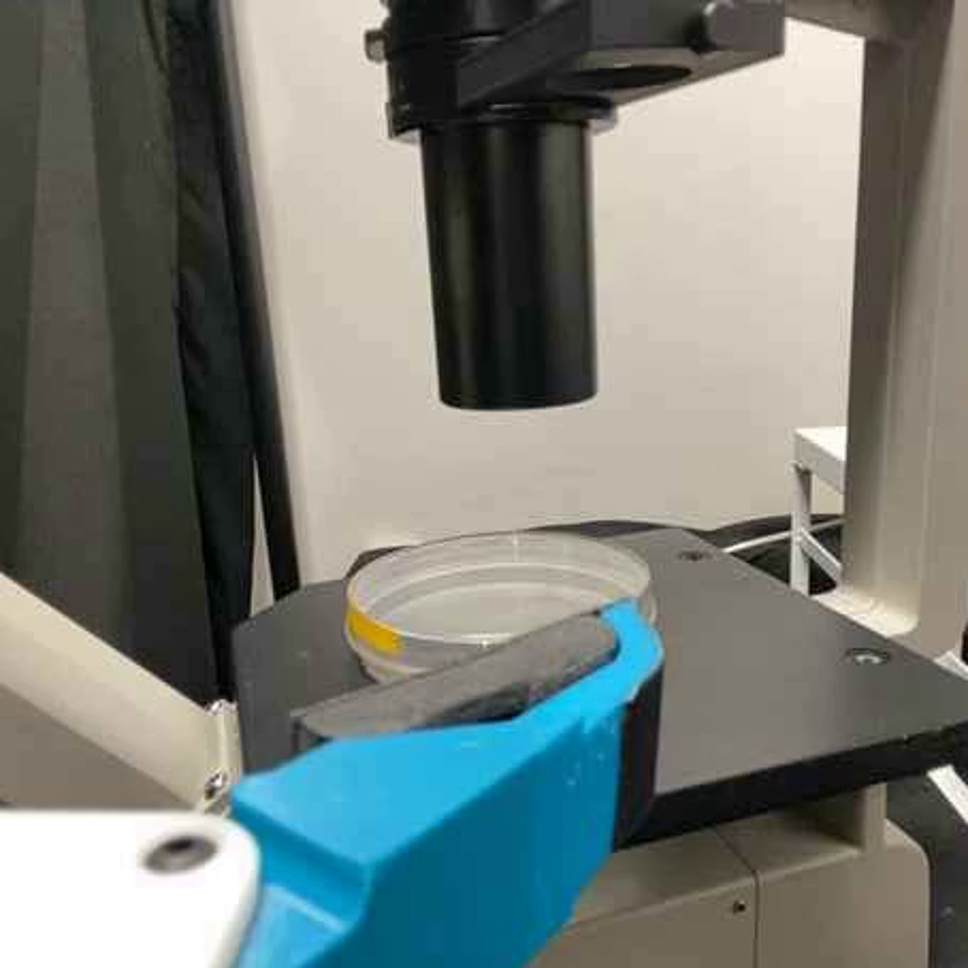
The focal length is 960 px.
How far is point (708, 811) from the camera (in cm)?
21.7
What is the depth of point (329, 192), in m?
1.109
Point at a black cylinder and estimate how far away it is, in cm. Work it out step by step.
Pixel: (508, 182)
Endpoints: (505, 122), (514, 408)
Size in pixels = sqrt((514 - 505)^2 + (408 - 122)^2) = 286 px
True size ≈ 7.0 cm
Distance = focal length * true size / size in pixels = 960 * 7.0 / 286 = 23.5 cm
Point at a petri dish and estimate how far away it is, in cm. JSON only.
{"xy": [429, 606], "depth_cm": 28.3}
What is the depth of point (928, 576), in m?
0.301
